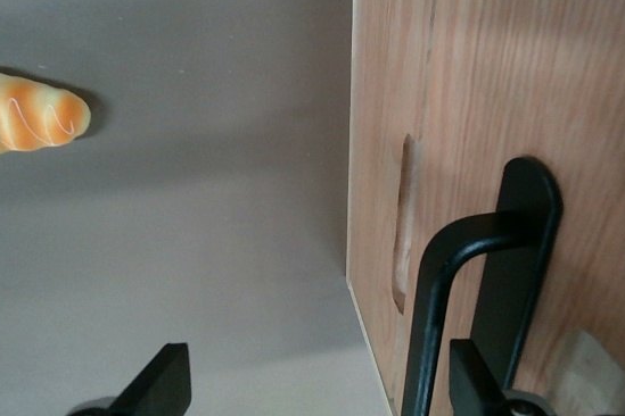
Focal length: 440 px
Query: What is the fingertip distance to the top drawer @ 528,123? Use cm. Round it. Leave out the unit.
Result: 10
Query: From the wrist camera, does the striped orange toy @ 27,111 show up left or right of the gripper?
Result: left
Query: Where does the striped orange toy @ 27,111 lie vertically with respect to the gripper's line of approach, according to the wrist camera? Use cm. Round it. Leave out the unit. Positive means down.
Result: -8
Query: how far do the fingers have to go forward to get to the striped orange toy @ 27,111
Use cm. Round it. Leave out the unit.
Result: 16
